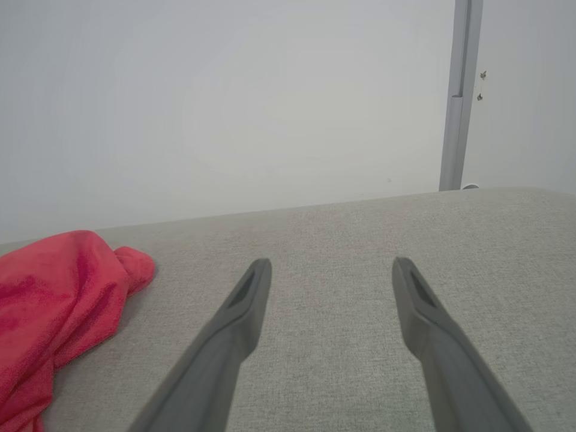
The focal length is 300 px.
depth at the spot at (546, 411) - 15 cm
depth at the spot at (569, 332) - 19 cm
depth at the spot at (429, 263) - 27 cm
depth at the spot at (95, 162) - 60 cm
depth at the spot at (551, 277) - 23 cm
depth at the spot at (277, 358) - 22 cm
